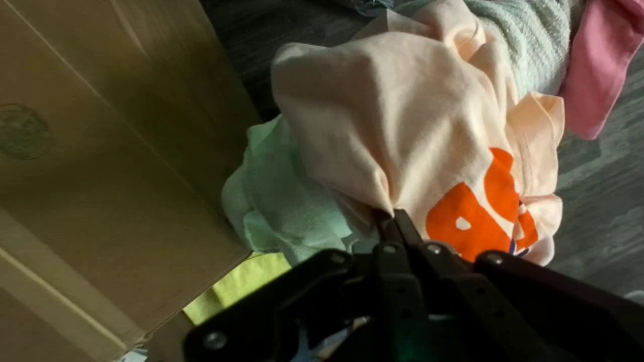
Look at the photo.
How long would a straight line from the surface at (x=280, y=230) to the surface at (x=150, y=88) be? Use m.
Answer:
0.308 meters
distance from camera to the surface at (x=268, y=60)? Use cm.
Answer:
126.4 centimeters
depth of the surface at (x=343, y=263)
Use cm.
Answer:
11.9 centimeters
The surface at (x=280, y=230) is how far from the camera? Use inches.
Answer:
12.1 inches
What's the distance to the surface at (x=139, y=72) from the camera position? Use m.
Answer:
0.483 meters
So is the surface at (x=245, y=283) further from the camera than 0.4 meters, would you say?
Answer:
yes
